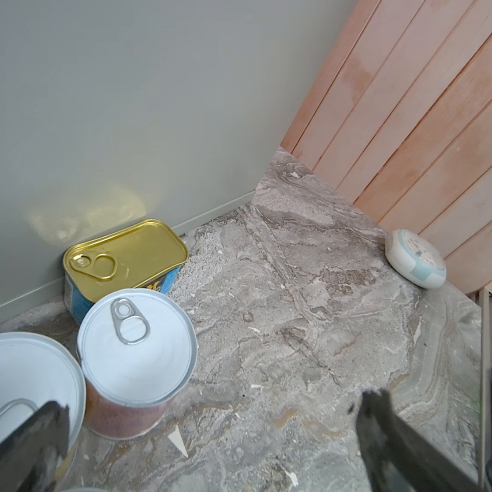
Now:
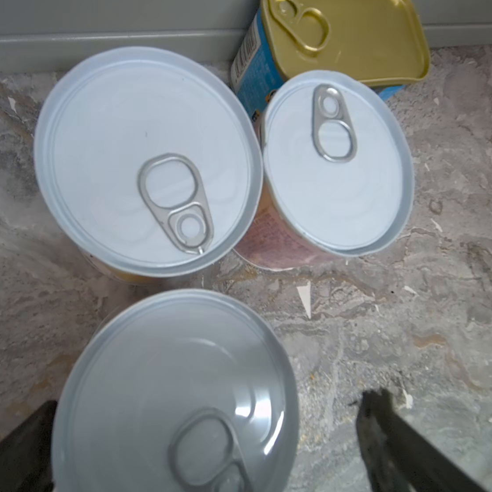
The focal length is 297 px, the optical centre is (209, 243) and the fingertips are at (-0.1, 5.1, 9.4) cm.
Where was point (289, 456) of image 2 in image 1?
out of view
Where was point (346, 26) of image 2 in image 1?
[127, 253]
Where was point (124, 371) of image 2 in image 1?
out of view
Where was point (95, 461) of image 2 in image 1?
out of view
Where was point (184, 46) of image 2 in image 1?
[21, 302]
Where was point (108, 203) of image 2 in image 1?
out of view
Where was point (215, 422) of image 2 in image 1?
out of view
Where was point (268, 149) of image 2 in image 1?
[85, 360]
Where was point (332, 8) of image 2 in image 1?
[114, 247]
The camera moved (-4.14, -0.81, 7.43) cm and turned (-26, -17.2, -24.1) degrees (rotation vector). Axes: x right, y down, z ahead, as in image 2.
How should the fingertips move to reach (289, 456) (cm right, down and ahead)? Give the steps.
In image 1: out of view, so can't triangulate
Estimated depth: about 9.6 cm
Right of the camera: about 2.6 cm
Down from the camera: about 6.5 cm
From the fingertips = (right, down, depth) - fingertips = (2.6, 6.5, 9.6) - (-0.1, 5.1, 9.4) = (2.7, 1.4, 0.2) cm
Between the fingers? maybe
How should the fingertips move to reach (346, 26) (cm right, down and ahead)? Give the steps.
In image 1: (127, 253)
Lens distortion: small
Corrected for the turn = (127, 253) rotated by (26, 17.2, 24.1) degrees = (247, 97)
Disparity in x = 247 - 346 = -99 px
Pixels from centre = 247 - 209 = 38 px
Depth = (focal length * move right - pixels from centre * move ahead) / disparity = (297 * (-4.14) - 38 * 7.43) / (-99) = (-1229.58 - 282.34) / (-99) = -1511.92 / (-99) = 15.3 cm
Right of the camera: about 7.1 cm
Down from the camera: about -10.5 cm
From the fingertips = (right, down, depth) - fingertips = (7.1, -10.5, 15.3) - (-0.1, 5.1, 9.4) = (7.2, -15.6, 5.9) cm
Between the fingers? no
